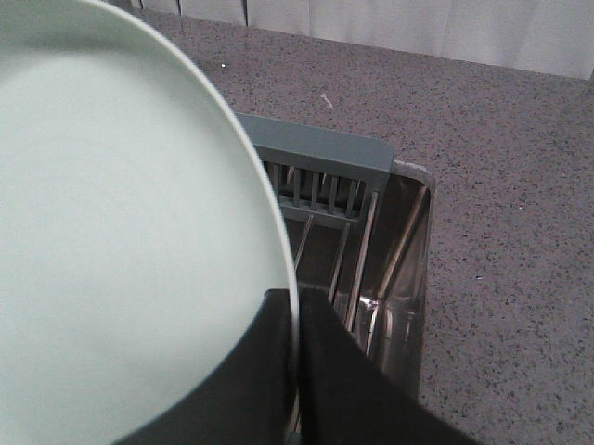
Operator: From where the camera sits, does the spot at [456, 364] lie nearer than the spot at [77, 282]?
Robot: Nope.
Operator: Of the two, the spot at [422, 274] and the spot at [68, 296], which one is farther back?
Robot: The spot at [422, 274] is the more distant one.
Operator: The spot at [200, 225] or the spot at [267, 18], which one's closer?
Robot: The spot at [200, 225], I think.
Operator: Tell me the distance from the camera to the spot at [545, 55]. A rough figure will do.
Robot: Approximately 46cm.
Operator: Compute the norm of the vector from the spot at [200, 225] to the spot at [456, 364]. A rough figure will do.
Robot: ~19cm
